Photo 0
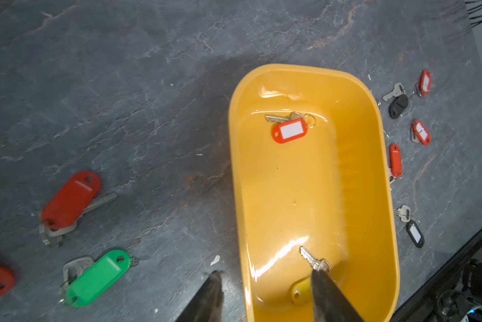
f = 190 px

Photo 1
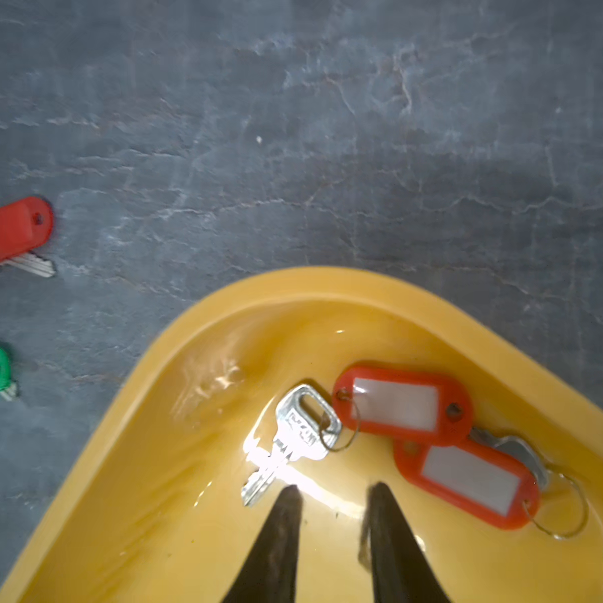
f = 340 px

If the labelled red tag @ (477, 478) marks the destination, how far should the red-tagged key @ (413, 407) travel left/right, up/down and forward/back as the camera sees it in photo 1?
2.1 cm right / 2.2 cm down / 0.2 cm back
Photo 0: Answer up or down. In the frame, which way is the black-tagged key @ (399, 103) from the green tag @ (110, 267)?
up
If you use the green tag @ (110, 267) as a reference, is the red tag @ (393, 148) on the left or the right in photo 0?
right
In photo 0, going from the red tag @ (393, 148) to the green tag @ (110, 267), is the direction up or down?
down
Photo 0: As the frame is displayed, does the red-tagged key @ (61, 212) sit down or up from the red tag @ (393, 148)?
down
